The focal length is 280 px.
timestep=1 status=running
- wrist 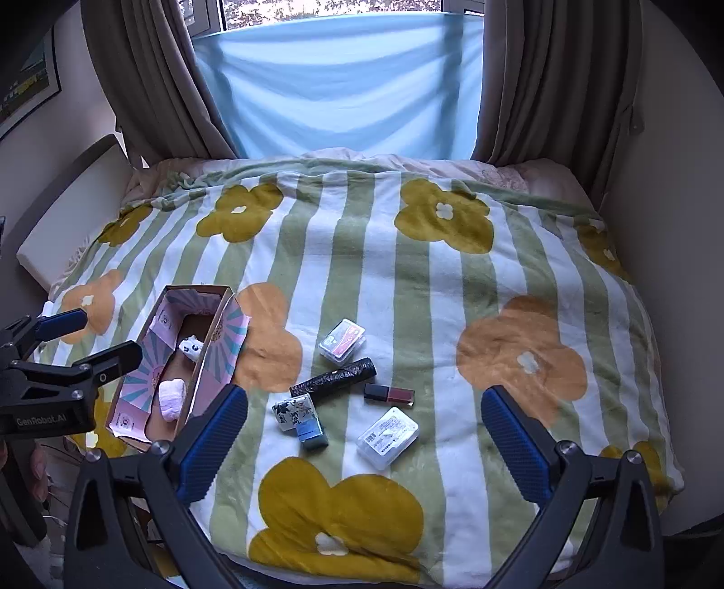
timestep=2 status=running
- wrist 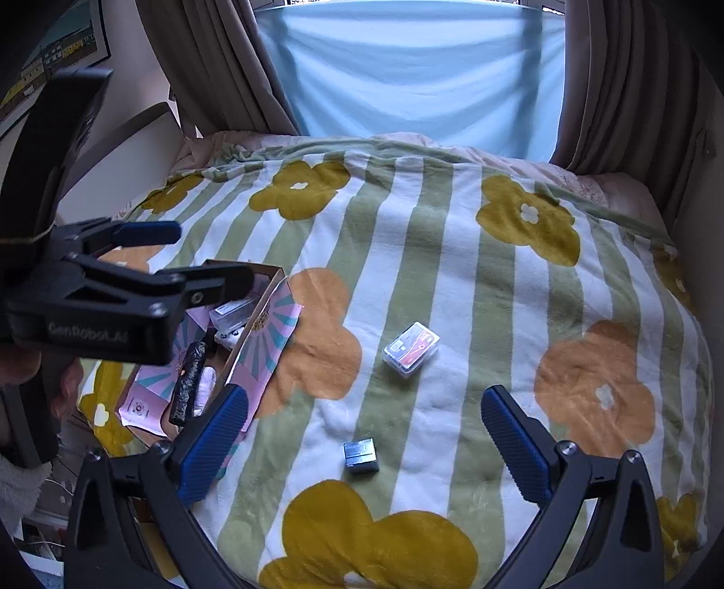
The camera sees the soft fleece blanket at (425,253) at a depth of 500 millimeters.
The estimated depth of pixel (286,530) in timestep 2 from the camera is 257 millimeters.
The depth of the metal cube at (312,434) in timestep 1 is 377 millimeters.
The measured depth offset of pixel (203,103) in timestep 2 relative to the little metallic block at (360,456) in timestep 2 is 483 millimeters.
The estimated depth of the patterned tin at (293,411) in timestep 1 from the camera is 404 millimeters.
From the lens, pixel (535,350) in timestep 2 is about 383 millimeters away.
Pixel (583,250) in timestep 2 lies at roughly 426 millimeters from the camera.
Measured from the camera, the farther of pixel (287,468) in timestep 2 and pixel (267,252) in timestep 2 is pixel (267,252) in timestep 2.
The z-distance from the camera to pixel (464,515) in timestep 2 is 255 millimeters.
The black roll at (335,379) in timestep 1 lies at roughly 442 millimeters from the camera.
